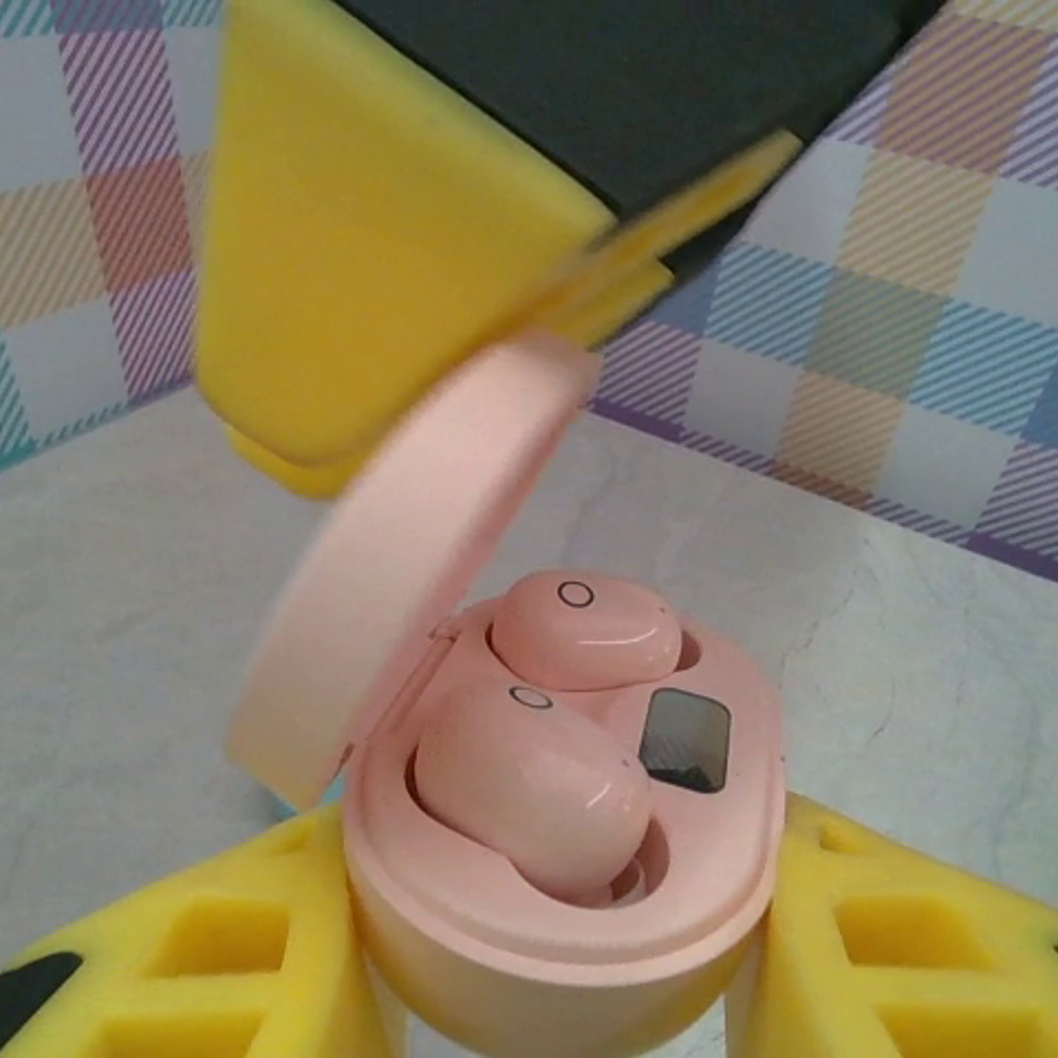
If an ultrasonic sensor beside the lens pinged both, which echo would return first: the pale pink earbud seen at column 571, row 629 or the lid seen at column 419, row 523?
The lid
Suppose the lens is sharp at the distance of the pale pink earbud seen at column 571, row 629. Is the lid blurry from being behind the focus or in front of the focus?
In front of the focus
